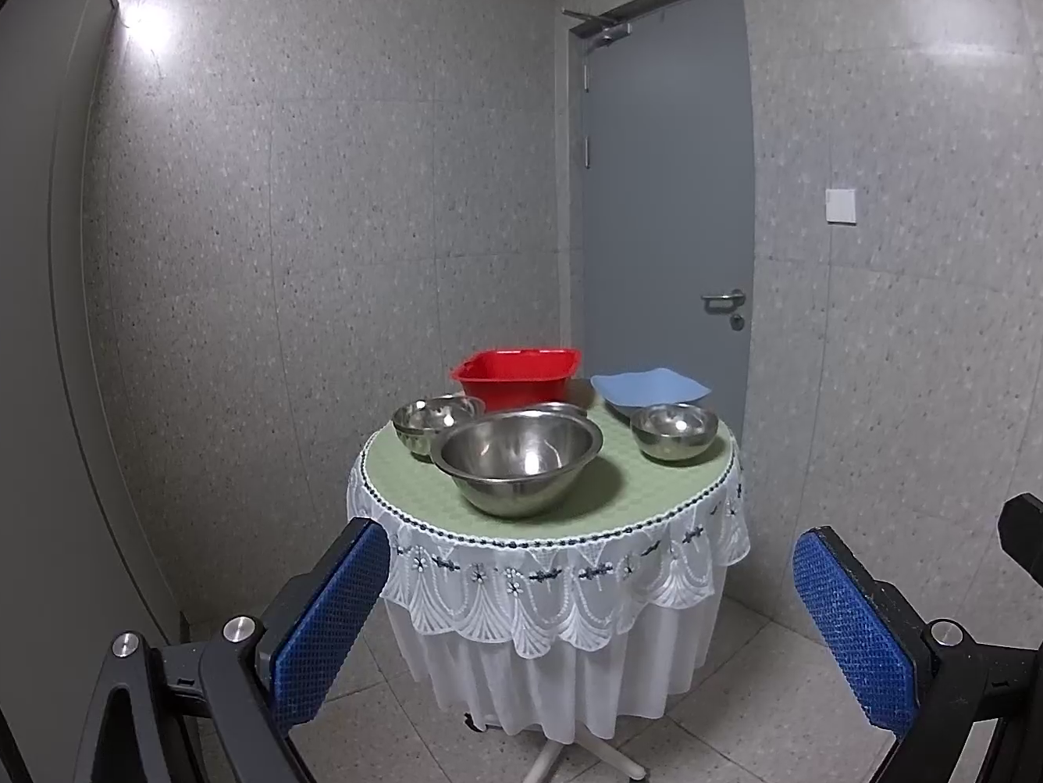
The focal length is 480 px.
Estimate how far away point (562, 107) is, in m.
2.019
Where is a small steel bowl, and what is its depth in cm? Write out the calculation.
Pixel: (676, 432)
Edge pixels: (632, 432), (716, 432)
Span in the image = 716 - 632 = 84 px
True span ≈ 12.4 cm
Distance = focal length · true span / span in the image = 480 · 12.4 / 84 = 70.9 cm
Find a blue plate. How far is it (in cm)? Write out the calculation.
Pixel: (659, 386)
Edge pixels: (601, 395), (701, 383)
Span in the image = √((701 - 601)² + (395 - 383)²) = 101 px
True span ≈ 19.0 cm
Distance = focal length · true span / span in the image = 480 · 19.0 / 101 = 90.3 cm
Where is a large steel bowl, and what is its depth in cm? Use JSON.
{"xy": [511, 463], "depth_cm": 65.3}
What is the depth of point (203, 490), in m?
1.431
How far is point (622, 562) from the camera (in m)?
0.543
